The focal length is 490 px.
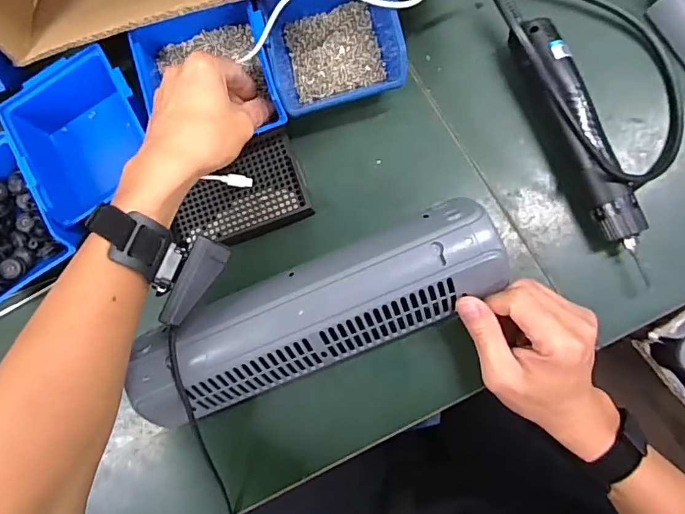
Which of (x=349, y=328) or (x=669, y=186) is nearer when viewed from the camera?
(x=349, y=328)

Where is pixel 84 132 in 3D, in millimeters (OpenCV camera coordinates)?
(-283, -136, 510)

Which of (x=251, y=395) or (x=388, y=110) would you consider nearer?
(x=251, y=395)

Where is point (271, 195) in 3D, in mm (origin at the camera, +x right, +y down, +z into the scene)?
(-67, -58, 449)

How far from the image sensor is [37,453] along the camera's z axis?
267 millimetres

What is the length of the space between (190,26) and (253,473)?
1.390 ft

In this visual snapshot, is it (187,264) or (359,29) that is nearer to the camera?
(187,264)

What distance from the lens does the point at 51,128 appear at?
48.4cm

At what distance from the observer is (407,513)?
527mm

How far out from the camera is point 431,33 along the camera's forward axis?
0.467 m

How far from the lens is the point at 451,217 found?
370mm

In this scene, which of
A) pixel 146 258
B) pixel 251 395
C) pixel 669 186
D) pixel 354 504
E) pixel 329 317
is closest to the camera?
pixel 146 258

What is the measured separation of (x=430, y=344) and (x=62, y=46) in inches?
16.90

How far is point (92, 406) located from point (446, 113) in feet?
1.240

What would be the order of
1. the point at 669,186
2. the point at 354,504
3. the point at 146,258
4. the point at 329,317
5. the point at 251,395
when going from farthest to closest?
the point at 354,504, the point at 669,186, the point at 251,395, the point at 329,317, the point at 146,258

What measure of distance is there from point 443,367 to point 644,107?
28.4cm

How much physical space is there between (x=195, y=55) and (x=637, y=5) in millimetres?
388

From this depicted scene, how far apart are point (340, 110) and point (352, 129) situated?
0.073 feet

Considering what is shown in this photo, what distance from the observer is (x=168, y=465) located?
447 millimetres

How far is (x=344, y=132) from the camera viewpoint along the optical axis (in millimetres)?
463

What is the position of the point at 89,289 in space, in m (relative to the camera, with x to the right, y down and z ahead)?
(-0.162, 0.021, 0.299)

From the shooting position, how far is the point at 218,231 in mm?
450

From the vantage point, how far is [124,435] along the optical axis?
0.452m
